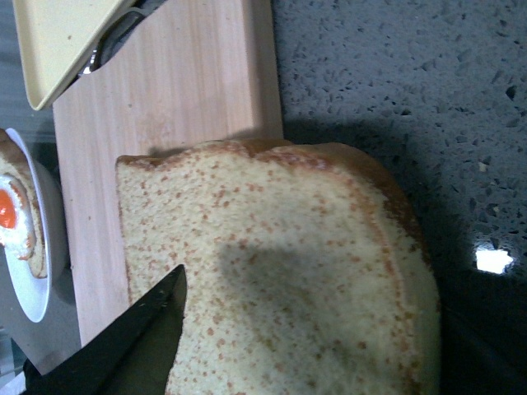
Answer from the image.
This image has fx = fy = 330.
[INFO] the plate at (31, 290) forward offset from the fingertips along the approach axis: 20 cm
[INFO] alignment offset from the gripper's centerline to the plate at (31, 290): 28 cm left; 21 cm down
